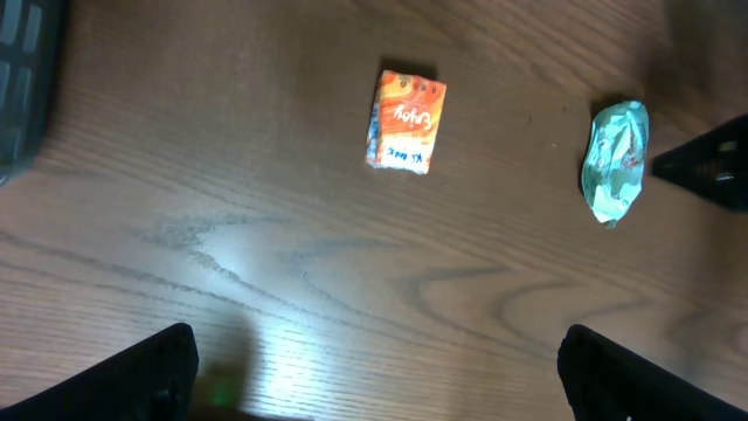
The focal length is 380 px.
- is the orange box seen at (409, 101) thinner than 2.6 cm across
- No
